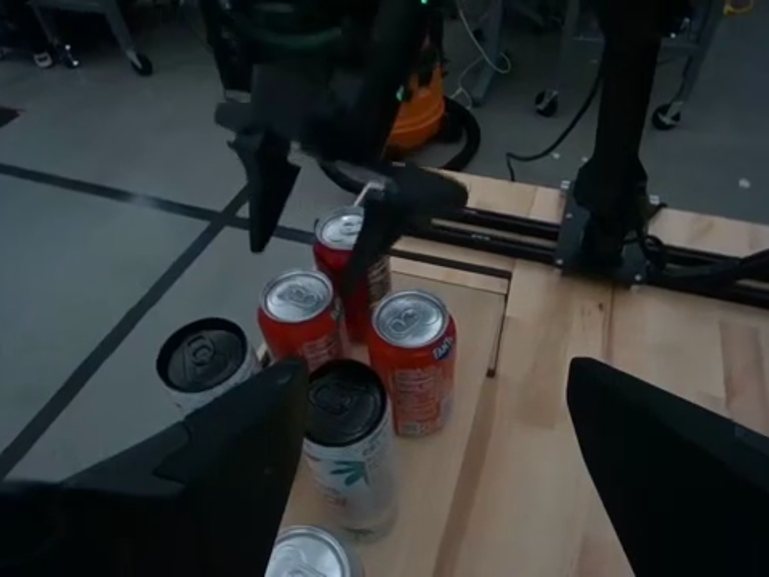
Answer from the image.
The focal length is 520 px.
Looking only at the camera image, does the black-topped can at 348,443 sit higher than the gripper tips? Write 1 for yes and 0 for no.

0.

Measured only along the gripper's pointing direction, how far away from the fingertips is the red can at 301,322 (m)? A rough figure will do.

That'd be 0.23 m.

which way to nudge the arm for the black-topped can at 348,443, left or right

Pretty sure it's left.

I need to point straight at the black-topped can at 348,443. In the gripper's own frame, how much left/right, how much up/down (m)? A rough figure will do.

You'd move 0.04 m to the left and 0.11 m down.

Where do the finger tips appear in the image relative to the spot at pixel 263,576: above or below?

The finger tips appear above the spot at pixel 263,576 in the image.

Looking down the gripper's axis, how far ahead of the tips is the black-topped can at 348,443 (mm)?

About 129 mm along the axis.

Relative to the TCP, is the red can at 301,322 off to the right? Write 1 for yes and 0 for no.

0

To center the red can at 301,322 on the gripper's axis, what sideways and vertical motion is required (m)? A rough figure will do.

The alignment correction needed for the red can at 301,322 in gripper coordinates is 0.07 m to the left and 0.08 m down.

